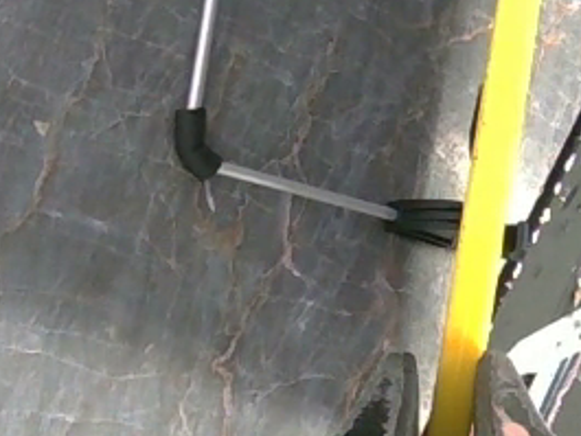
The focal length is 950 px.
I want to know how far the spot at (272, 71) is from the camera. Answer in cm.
36.3
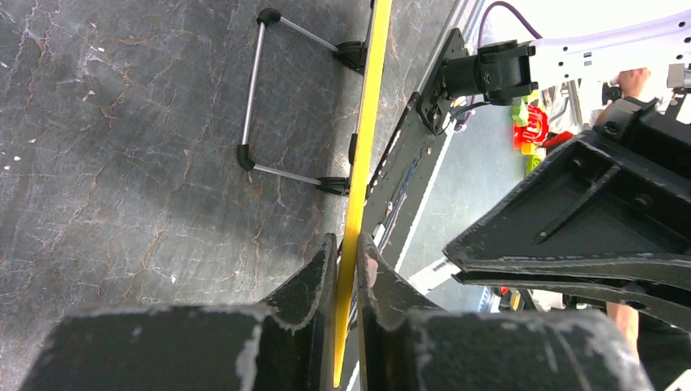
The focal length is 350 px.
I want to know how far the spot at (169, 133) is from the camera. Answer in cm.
28.0
